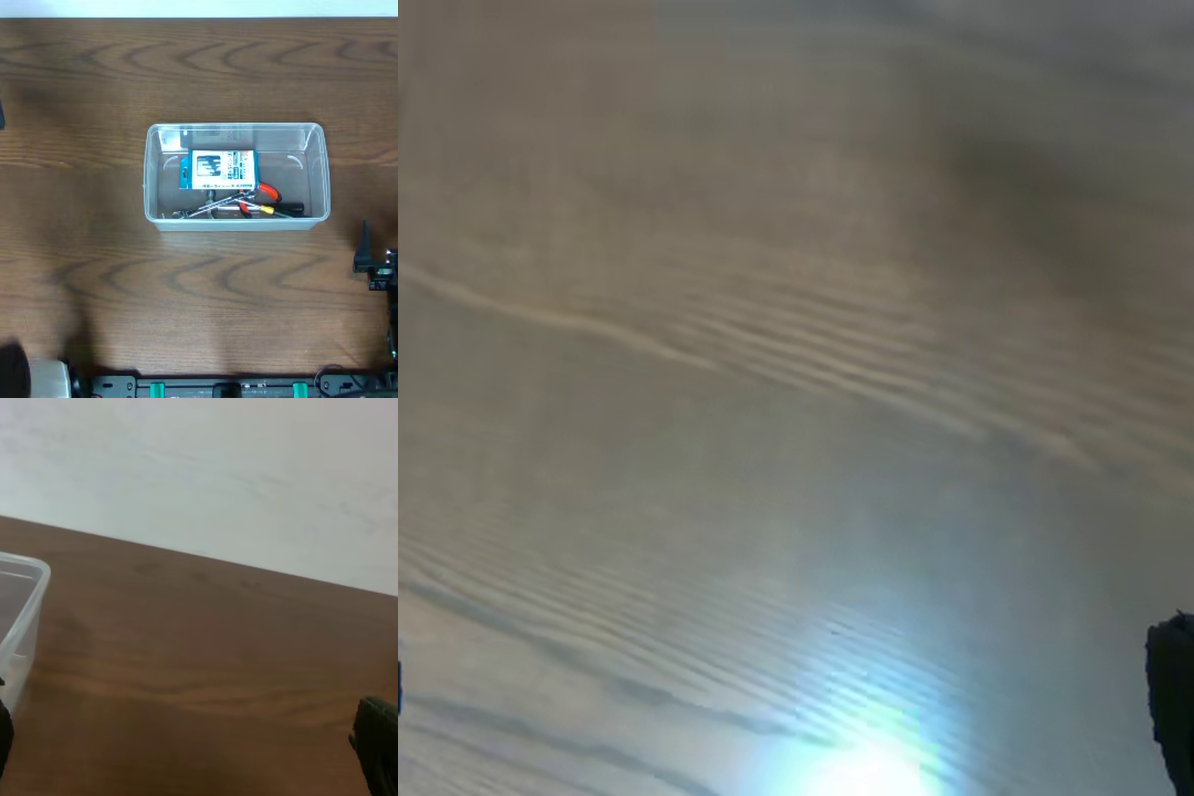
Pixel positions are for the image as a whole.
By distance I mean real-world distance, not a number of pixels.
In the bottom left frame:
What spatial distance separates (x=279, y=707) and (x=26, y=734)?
0.758ft

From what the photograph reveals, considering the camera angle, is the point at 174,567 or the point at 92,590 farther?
the point at 174,567

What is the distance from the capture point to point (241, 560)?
639mm

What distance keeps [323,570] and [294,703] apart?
35.3 centimetres

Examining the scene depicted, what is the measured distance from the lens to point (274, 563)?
25.43 inches

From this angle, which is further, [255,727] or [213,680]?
[213,680]

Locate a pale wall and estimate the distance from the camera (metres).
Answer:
(215,474), 0.556 metres

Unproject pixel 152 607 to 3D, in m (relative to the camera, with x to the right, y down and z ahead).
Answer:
(-0.060, 0.013, 0.452)

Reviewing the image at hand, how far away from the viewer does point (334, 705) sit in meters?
0.39

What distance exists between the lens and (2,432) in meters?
0.50

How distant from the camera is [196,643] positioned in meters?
0.42

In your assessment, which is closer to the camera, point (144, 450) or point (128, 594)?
point (128, 594)

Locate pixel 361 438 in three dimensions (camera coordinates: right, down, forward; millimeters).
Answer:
(244, -238, 548)

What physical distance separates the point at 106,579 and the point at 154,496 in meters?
0.17

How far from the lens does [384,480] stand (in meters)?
0.58

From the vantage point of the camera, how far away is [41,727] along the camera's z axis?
0.27 m

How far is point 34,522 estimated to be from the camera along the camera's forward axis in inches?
22.51

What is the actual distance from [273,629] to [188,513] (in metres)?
0.24
